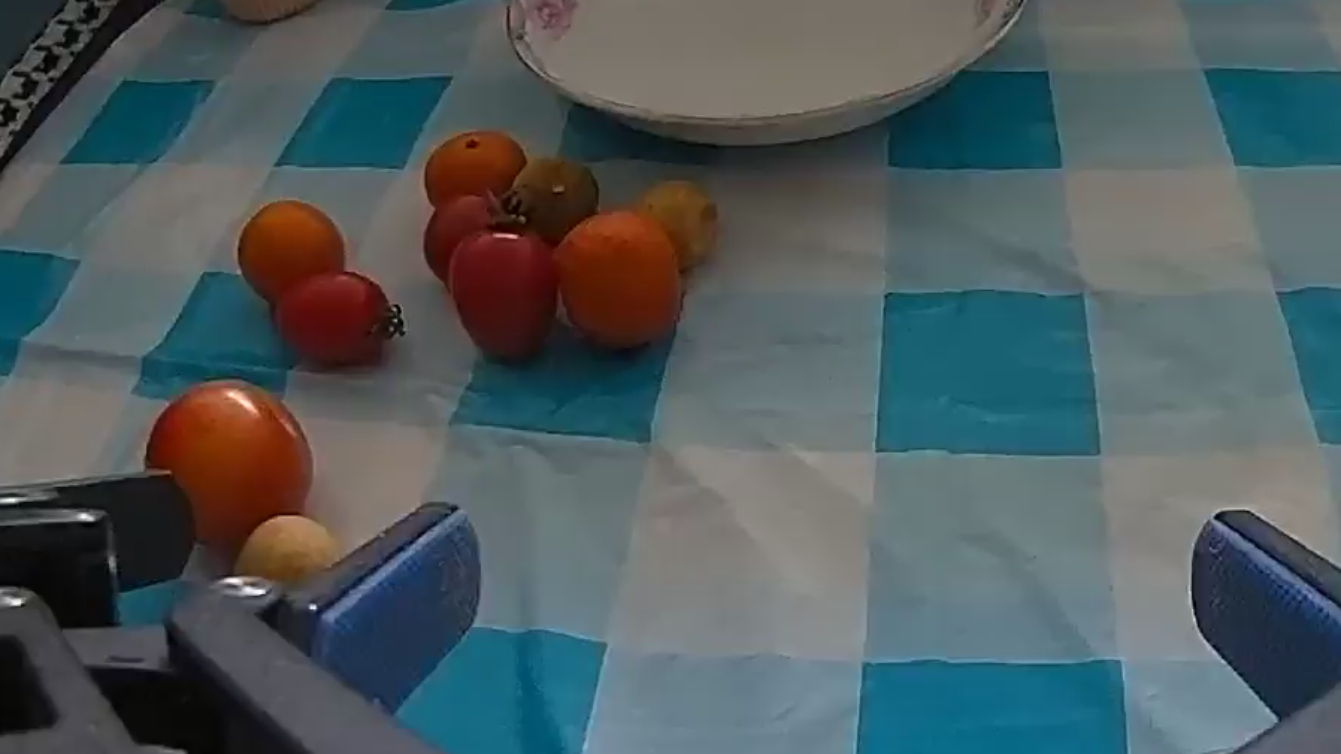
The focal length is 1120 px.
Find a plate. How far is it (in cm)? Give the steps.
Position in the image: (769, 2)
Endpoints: (506, 14), (1023, 3)
Size in pixels = sqrt((1023 - 506)^2 + (14 - 3)^2) = 517 px
Physical size: about 17.4 cm
Depth = focal length * physical size / size in pixels = 1120 * 17.4 / 517 = 37.7 cm
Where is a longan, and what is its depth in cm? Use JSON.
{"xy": [287, 550], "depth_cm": 21.7}
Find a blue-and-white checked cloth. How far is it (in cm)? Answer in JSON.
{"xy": [978, 390], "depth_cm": 27.2}
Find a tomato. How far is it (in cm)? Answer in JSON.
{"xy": [232, 460], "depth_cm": 22.1}
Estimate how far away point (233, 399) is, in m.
0.229
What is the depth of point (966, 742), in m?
0.204
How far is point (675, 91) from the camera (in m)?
0.364
